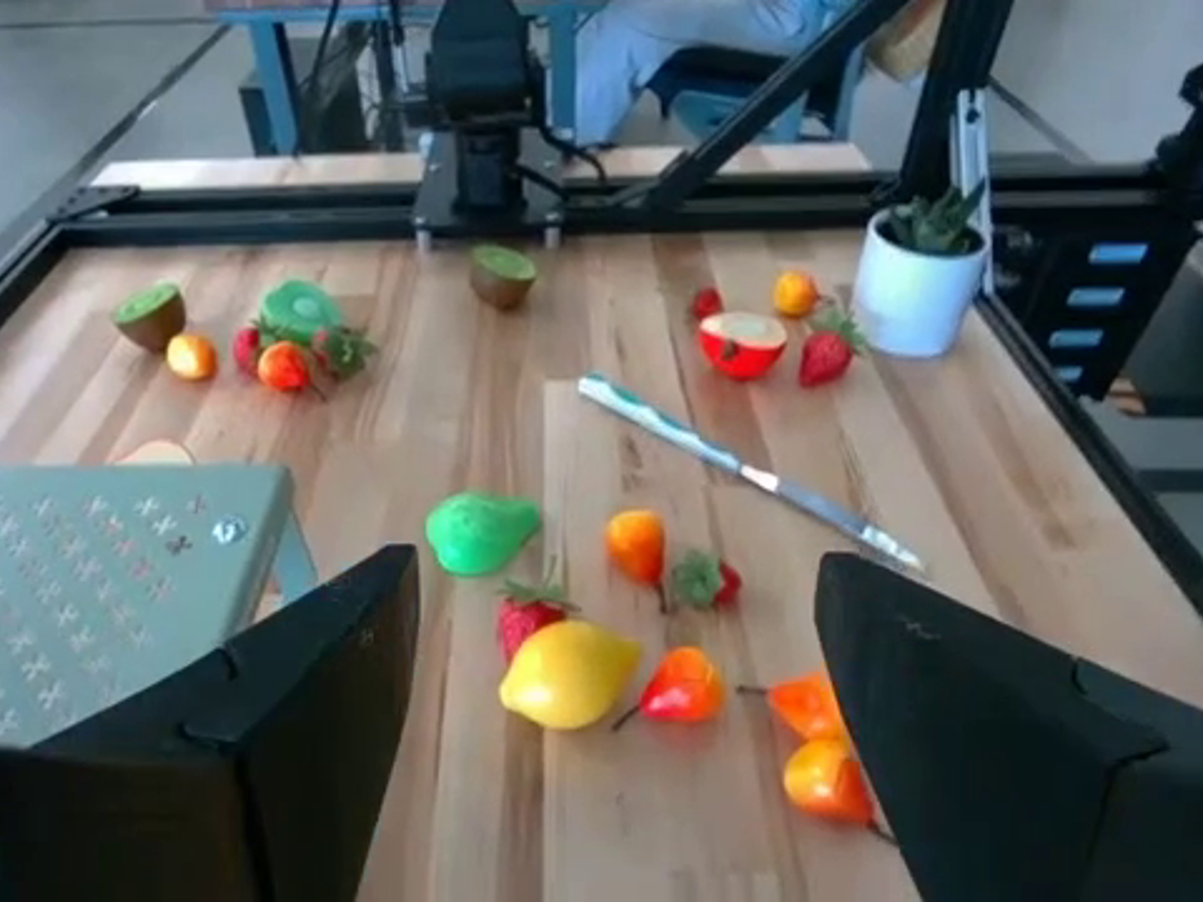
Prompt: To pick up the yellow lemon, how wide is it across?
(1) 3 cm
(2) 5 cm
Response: (2)

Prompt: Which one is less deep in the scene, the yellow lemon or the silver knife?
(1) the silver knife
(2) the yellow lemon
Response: (2)

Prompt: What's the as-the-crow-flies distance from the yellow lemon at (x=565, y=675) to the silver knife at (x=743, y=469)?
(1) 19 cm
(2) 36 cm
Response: (1)

